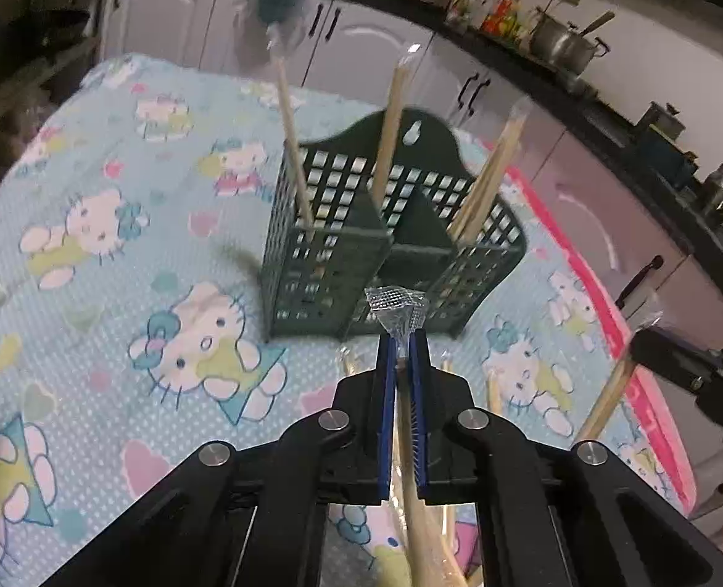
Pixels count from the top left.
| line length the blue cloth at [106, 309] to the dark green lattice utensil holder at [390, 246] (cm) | 20.8 |
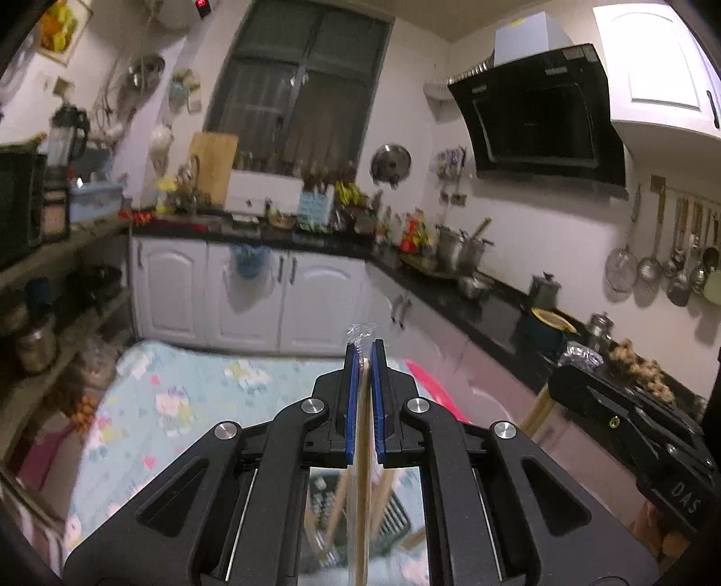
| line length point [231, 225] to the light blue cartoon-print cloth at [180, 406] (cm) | 114.8 |
